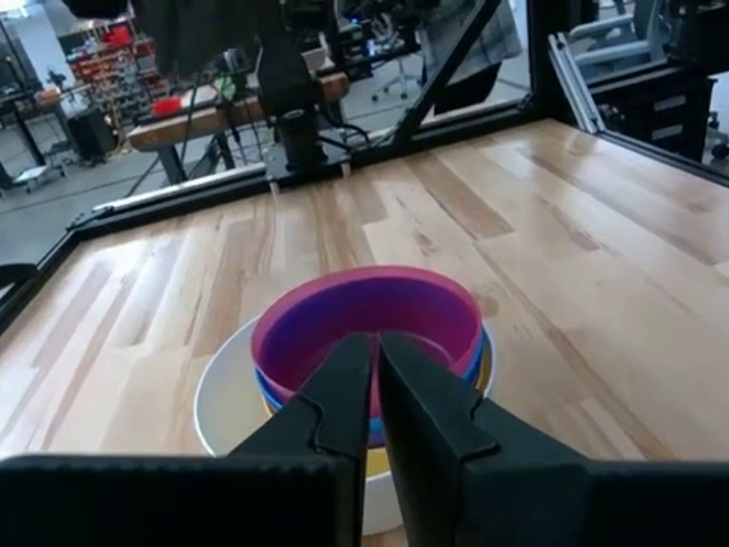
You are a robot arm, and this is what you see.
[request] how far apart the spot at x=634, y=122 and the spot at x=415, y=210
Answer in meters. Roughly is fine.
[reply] 0.47 m
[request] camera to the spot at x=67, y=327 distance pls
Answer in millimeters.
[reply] 528 mm
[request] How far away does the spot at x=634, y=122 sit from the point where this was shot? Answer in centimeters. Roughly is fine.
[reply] 81 cm
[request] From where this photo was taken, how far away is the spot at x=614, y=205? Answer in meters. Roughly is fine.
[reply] 0.48 m
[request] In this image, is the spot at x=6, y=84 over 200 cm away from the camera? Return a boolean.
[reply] True
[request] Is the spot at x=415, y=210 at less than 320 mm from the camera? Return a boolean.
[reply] False
